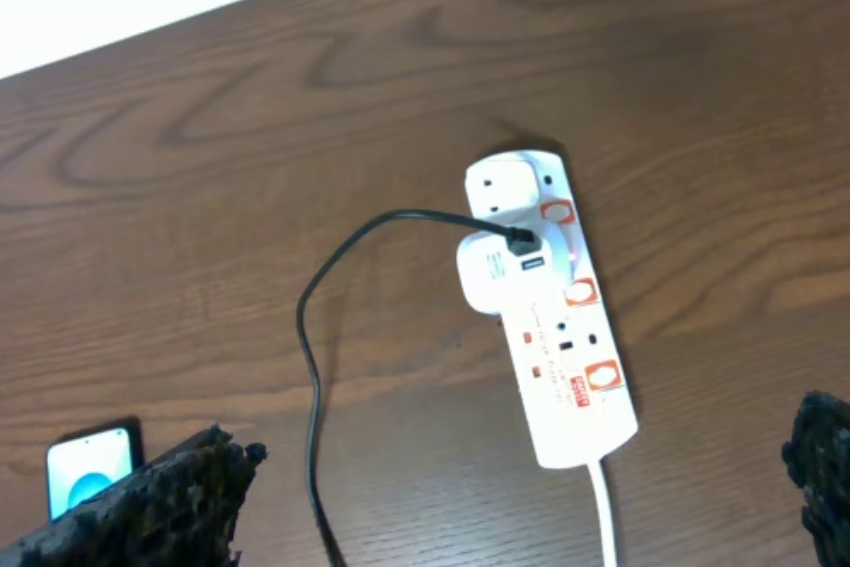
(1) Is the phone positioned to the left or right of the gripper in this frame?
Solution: Left.
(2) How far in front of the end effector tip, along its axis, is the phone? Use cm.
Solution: 23.8 centimetres.
